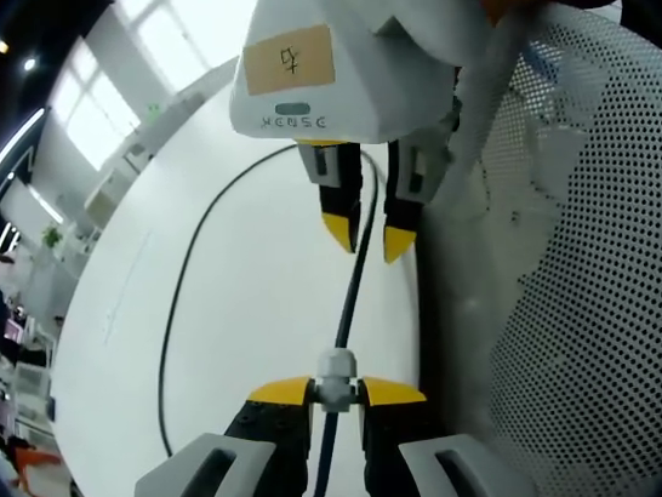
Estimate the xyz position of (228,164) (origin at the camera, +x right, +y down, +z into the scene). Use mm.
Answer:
(-228, -190, 519)

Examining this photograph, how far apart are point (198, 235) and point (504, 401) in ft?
1.526

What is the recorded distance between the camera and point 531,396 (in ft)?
0.391

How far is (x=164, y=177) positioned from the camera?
70.3 centimetres

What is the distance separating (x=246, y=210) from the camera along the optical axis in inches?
15.02

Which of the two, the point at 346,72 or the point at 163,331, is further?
the point at 163,331

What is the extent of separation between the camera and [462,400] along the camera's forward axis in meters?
0.153

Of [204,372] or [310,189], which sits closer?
[204,372]

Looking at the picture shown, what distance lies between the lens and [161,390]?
0.795ft

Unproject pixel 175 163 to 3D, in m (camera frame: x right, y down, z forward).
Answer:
(-0.546, -0.308, 0.746)

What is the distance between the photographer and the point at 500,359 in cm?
15.8

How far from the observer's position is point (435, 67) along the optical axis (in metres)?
0.056

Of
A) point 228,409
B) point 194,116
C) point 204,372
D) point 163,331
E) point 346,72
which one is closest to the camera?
point 346,72

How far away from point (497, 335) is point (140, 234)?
28.83 inches

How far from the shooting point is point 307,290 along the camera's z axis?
0.847 feet

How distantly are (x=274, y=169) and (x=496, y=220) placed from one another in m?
0.354

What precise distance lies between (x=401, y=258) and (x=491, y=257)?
0.087m
